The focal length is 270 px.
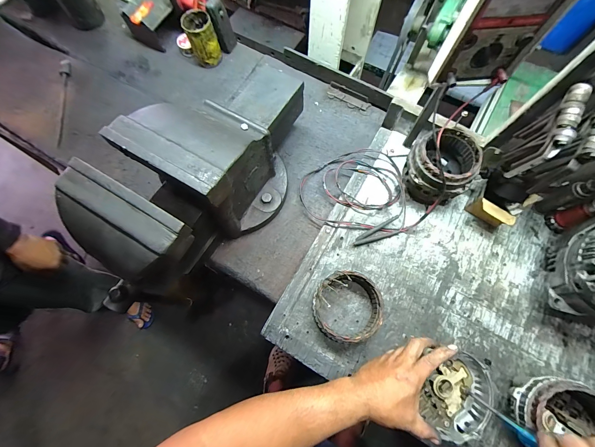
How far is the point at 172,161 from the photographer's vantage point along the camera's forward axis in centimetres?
38.5

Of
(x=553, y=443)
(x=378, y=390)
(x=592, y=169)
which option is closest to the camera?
(x=553, y=443)

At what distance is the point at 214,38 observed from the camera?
73.7 cm

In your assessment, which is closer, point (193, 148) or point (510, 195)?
point (193, 148)

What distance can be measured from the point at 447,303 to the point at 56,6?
1327mm

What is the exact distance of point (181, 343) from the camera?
1.25 metres

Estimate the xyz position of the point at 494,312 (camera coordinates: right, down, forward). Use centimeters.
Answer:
(40.1, 18.0, 55.3)

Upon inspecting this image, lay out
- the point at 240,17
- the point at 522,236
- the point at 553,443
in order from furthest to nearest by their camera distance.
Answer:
1. the point at 240,17
2. the point at 522,236
3. the point at 553,443

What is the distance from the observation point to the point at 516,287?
57.0cm

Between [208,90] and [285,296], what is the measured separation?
24.04 inches

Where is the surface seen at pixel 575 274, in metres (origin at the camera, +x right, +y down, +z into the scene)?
(0.476, 0.088, 0.466)

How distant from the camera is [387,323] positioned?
546 millimetres

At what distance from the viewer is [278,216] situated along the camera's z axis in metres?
0.65

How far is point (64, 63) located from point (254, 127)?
0.69 metres

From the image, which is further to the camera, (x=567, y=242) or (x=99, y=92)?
(x=99, y=92)

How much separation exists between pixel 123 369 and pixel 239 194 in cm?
123.5

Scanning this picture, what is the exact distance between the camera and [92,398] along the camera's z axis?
1.22m

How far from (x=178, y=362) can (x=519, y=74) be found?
1738 mm

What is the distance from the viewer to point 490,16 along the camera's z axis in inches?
13.44

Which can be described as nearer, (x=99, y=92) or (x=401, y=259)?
(x=401, y=259)

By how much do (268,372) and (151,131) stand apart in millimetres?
1153

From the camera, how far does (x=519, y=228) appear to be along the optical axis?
60.9cm

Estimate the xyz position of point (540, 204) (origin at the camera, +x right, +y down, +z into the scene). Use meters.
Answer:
(0.542, -0.042, 0.607)
